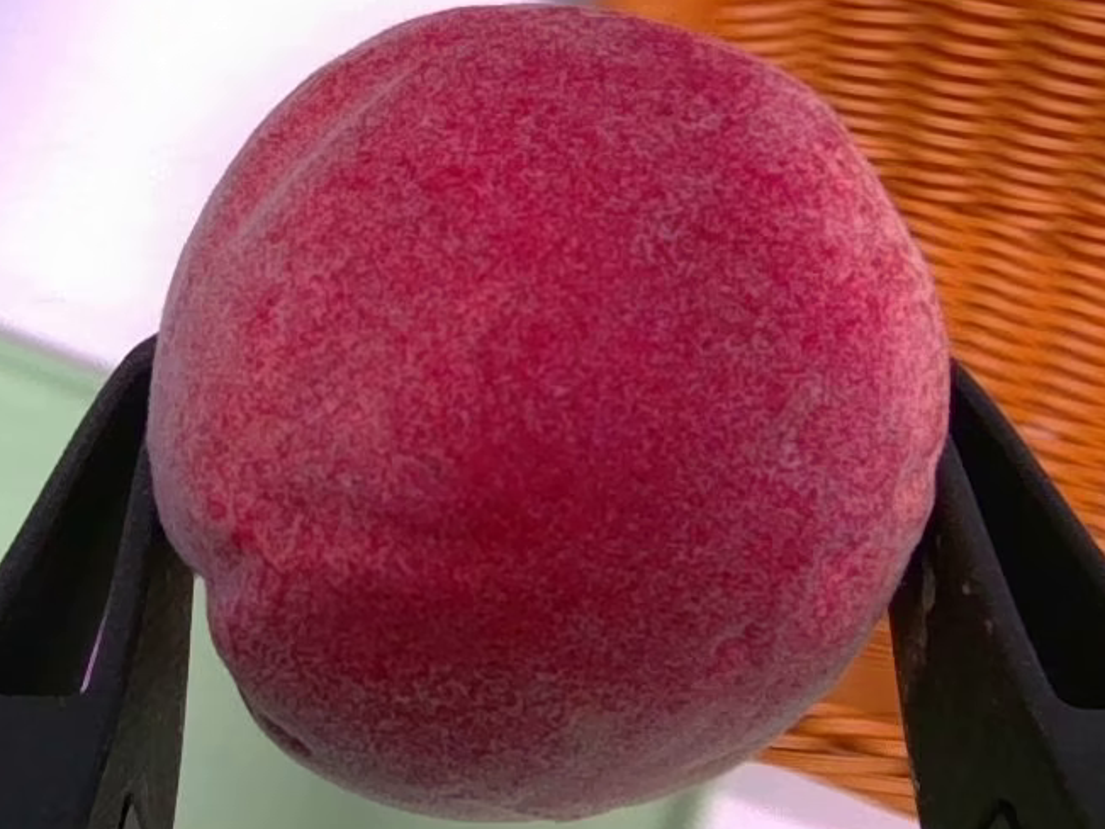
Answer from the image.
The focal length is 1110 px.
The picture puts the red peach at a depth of 7.5 cm.
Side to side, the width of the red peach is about 6.4 cm.
